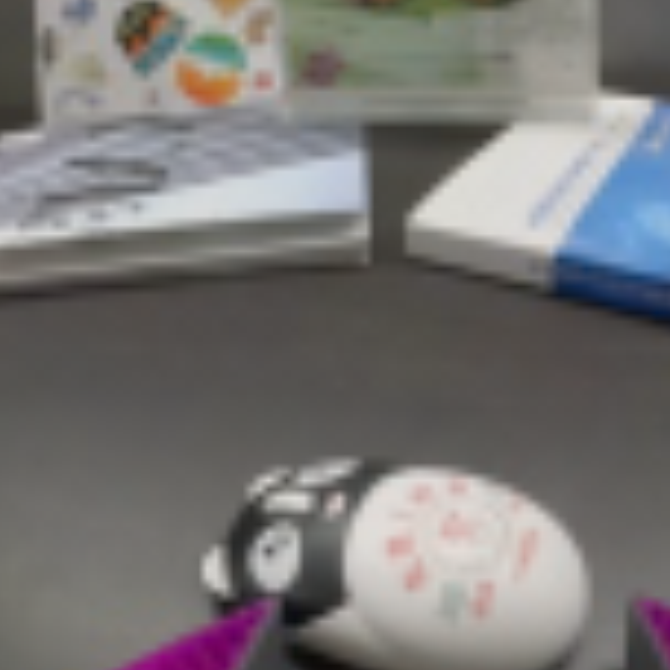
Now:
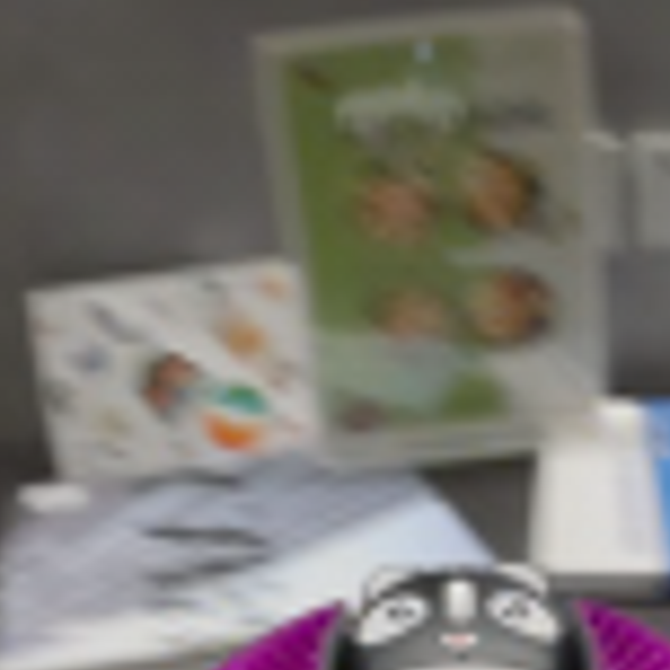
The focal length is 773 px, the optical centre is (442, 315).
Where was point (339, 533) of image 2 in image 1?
[243, 172]
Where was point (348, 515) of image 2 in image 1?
[265, 159]
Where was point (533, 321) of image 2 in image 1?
out of view
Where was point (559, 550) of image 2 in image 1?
[452, 210]
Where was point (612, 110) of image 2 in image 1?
out of view
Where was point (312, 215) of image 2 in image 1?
out of view
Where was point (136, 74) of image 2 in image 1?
out of view
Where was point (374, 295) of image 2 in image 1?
out of view
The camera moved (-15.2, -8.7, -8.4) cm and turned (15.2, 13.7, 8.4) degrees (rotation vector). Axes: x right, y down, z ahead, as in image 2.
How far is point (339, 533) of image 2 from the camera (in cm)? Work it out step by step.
In image 1: (243, 172)
Lens distortion: too large to triangulate
Depth by eye ~ 48.0 cm
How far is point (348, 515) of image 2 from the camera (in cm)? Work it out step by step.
In image 1: (265, 159)
Lens distortion: small
Without the rotation = (265, 159) rotated by (-15.2, -13.7, -8.4) degrees = (51, 406)
Parallax in x = 51 - 348 = -297 px
Pixels from centre = 51 - 442 = -391 px
Depth = (focal length * move right - pixels from centre * move ahead) / parallax = (773 * (-15.2) - (-391) * (-8.4)) / (-297) = (-11749.6 - 3284.4) / (-297) = -15034 / (-297) = 50.6 cm
